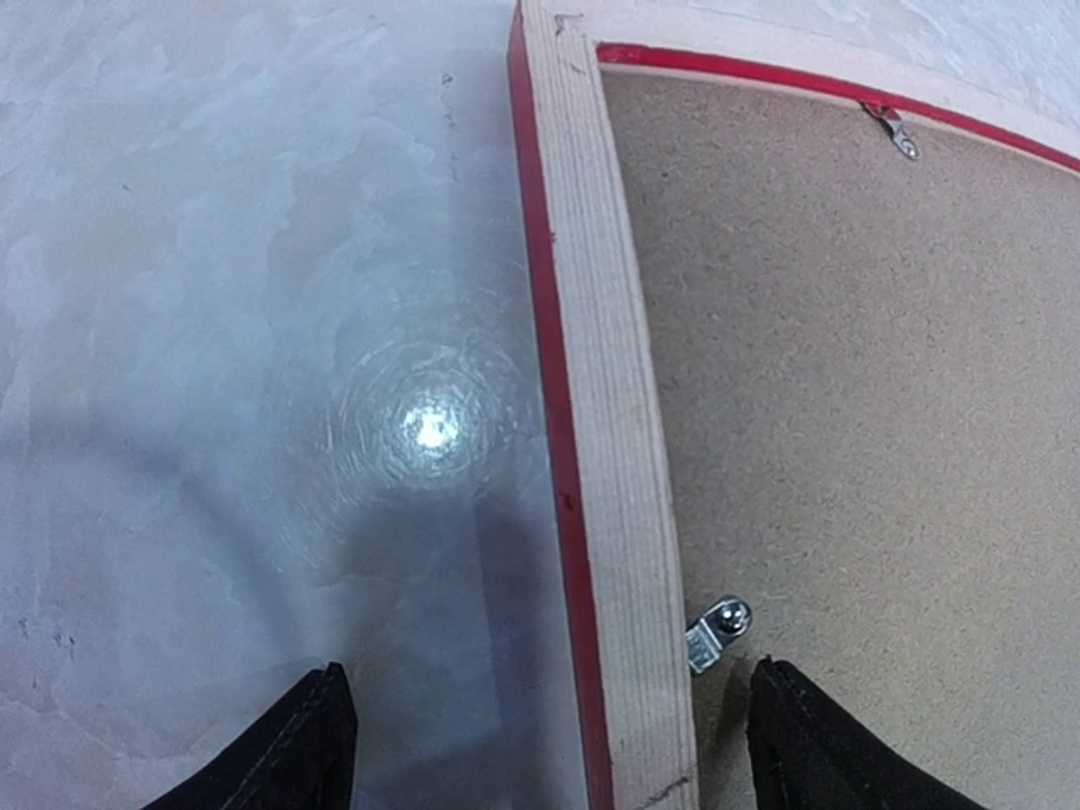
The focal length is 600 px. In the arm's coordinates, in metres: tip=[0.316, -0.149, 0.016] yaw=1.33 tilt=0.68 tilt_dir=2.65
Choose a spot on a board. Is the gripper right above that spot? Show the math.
Board: at (844, 372)
Where the gripper would land: (539, 688)
Error right in the picture ≈ 0.065 m
Error up in the picture ≈ 0.059 m
Picture right, in the arm's axes = (cos(yaw), sin(yaw)) = (cos(1.33), sin(1.33)) = (0.238, 0.971)
Picture up, in the arm's axes = (-sin(yaw), cos(yaw)) = (-0.971, 0.238)
Move = error right × picture right + error up × picture up = 0.065 × (0.238, 0.971) + 0.059 × (-0.971, 0.238) = (-0.042, 0.077) m
New position = tip + move = (0.316, -0.149) + (-0.042, 0.077) = (0.274, -0.072) m
Length of the move = √((-0.042)² + 0.077²) = 0.088 m
Lined up (within 0.02 m)? 0.088 ≥ 0.02, so no
